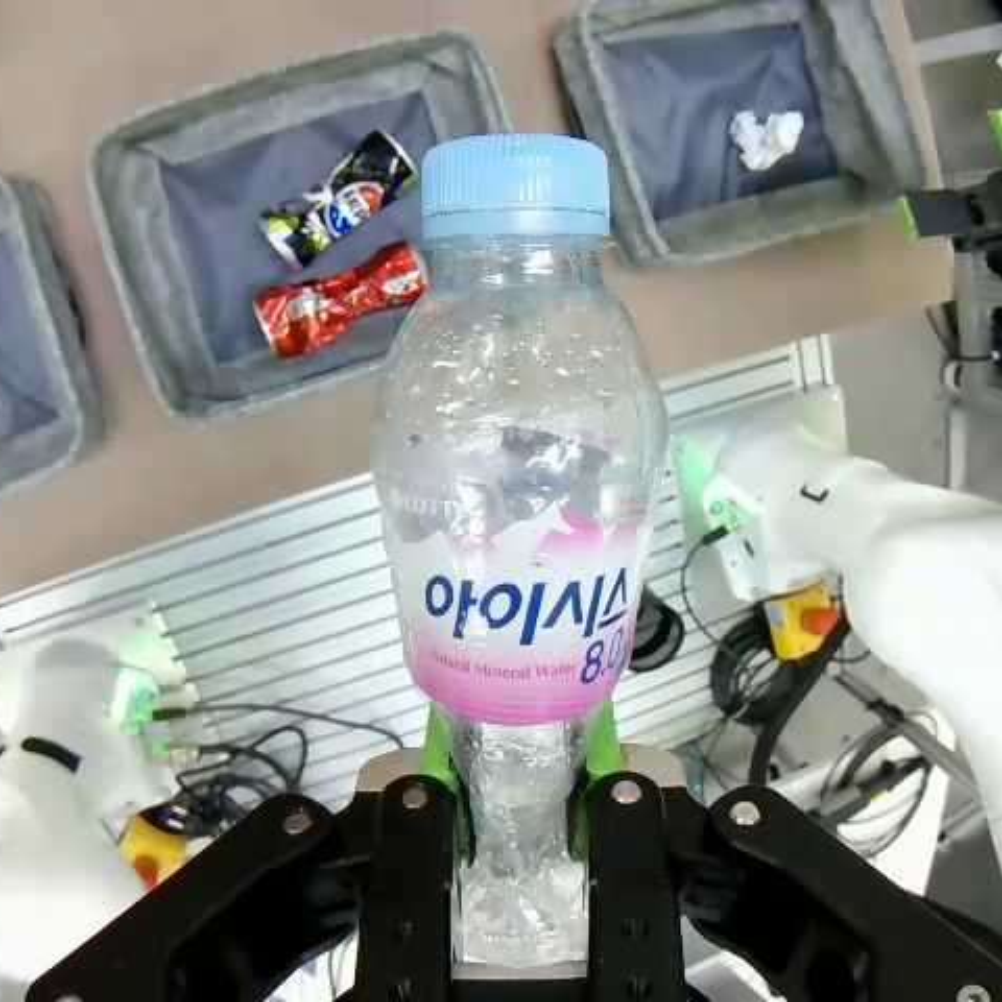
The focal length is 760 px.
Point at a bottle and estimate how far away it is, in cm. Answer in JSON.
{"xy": [518, 437], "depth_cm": 9.8}
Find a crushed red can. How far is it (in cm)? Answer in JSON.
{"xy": [305, 314], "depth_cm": 51.3}
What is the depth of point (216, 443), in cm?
57.4
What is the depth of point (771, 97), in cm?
56.8
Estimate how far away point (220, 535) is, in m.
0.737
